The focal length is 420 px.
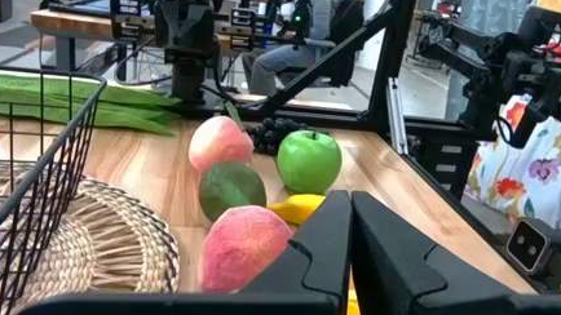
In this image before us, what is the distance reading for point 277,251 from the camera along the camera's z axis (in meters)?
0.330

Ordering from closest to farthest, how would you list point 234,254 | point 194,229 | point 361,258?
point 361,258, point 234,254, point 194,229

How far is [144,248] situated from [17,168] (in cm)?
21.9

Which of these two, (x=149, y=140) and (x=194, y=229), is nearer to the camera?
(x=194, y=229)

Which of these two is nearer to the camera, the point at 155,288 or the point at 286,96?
the point at 155,288

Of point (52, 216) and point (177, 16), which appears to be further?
point (177, 16)

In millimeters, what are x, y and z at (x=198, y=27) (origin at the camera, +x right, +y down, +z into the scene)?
(-127, -204, 660)

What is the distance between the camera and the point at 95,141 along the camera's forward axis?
0.610m

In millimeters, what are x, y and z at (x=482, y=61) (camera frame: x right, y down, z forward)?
(423, -201, 830)

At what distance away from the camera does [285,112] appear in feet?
2.641

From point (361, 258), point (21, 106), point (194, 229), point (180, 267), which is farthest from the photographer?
point (21, 106)

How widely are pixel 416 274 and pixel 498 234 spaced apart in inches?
21.03

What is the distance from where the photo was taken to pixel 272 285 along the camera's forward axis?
62mm

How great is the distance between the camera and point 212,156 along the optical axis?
52.5 cm

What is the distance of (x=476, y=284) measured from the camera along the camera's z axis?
0.195 ft

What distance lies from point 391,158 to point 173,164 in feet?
1.176

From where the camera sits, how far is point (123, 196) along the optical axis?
1.556 ft

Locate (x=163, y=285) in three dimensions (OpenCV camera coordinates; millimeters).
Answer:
(-95, 105, 358)

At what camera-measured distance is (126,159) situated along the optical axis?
0.571 metres

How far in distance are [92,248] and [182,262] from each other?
0.080 m

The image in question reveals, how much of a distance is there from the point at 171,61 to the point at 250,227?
47.9cm

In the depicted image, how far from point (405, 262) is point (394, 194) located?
0.536 metres

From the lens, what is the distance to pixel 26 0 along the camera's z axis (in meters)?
4.819
